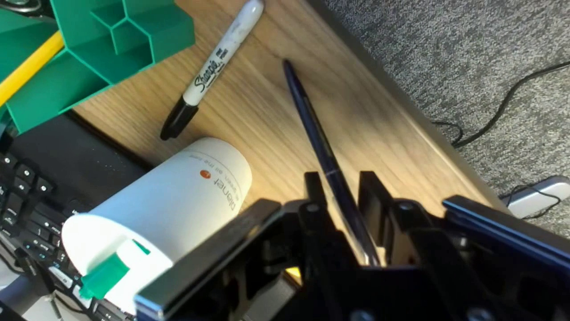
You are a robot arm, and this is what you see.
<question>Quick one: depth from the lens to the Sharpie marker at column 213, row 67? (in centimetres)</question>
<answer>Roughly 20.7 centimetres</answer>
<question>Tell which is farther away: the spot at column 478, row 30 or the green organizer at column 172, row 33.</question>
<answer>The spot at column 478, row 30</answer>
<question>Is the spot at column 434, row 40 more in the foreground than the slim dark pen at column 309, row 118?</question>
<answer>No</answer>
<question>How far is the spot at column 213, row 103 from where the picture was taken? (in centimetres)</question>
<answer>Roughly 23.1 centimetres</answer>
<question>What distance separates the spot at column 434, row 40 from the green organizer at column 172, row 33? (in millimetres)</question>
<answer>Roughly 813 millimetres</answer>
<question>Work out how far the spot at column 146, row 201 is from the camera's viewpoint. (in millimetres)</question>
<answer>Roughly 166 millimetres</answer>
